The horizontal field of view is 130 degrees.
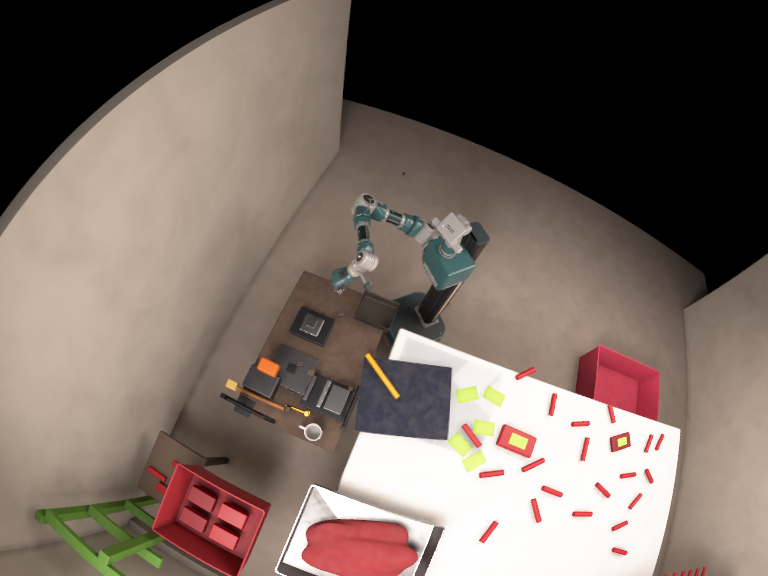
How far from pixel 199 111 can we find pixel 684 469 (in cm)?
495.3

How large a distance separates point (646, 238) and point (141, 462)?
583.8 centimetres

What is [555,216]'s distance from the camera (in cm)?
341.1

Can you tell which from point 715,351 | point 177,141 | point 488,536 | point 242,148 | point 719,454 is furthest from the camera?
point 715,351

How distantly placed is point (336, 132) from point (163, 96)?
223.9 centimetres

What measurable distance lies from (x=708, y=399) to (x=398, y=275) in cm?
364.2

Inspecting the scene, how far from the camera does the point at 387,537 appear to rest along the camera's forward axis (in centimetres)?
121.1

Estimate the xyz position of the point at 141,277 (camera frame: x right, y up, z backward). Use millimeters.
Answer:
(-1126, 49, -1287)

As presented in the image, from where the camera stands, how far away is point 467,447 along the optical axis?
4.964 feet

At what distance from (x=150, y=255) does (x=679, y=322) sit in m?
5.123

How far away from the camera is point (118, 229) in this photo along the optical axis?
1045 mm

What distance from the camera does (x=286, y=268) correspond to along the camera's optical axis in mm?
2659

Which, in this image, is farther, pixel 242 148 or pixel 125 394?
pixel 242 148

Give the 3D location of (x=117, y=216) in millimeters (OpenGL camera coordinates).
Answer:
(-1046, 281, -1015)

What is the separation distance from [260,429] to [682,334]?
4644 millimetres

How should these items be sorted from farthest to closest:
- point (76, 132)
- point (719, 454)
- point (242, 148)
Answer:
point (719, 454) → point (242, 148) → point (76, 132)

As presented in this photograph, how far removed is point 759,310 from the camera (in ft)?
6.208

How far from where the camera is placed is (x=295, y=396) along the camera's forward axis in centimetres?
157.2

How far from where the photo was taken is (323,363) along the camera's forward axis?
65.72 inches

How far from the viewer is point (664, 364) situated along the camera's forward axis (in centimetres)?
276.0

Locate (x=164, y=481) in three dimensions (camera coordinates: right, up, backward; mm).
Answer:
(-1204, -1061, -1362)

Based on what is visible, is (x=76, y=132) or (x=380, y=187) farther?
(x=380, y=187)
